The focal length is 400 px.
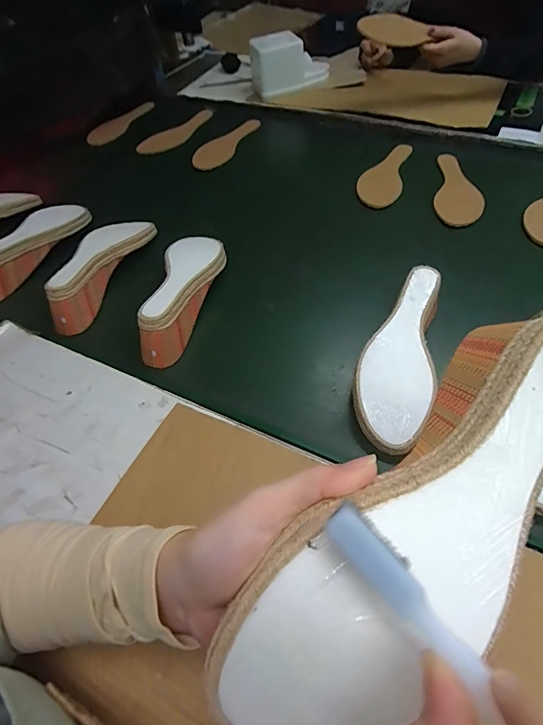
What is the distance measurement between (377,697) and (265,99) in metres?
1.139

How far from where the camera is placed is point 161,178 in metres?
0.863

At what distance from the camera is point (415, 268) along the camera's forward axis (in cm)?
51.4

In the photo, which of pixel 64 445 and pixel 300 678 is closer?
pixel 300 678

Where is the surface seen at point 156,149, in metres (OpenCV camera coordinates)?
(-0.264, -0.489, 0.914)

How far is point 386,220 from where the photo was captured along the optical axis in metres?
0.660

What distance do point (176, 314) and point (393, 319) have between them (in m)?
0.268

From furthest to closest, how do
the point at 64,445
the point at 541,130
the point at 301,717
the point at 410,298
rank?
the point at 541,130 → the point at 410,298 → the point at 64,445 → the point at 301,717

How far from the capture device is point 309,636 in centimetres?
16.1

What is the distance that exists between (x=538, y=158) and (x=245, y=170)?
57.6 cm

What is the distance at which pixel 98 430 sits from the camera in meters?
0.450

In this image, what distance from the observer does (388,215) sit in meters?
0.678

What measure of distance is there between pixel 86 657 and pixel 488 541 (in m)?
0.316

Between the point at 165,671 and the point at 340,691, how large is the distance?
0.715 feet

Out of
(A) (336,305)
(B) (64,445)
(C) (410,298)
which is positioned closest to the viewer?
(B) (64,445)

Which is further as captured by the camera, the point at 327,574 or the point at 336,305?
the point at 336,305

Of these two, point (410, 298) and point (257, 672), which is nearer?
point (257, 672)

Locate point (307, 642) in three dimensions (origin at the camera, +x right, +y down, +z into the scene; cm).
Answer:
(1.4, 11.1, 16.1)

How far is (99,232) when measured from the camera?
0.665 meters

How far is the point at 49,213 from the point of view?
72.4 cm

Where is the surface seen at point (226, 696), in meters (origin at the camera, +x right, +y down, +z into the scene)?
(-0.018, 0.132, 0.161)

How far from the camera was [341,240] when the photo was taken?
628mm

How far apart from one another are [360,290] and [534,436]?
0.420 metres
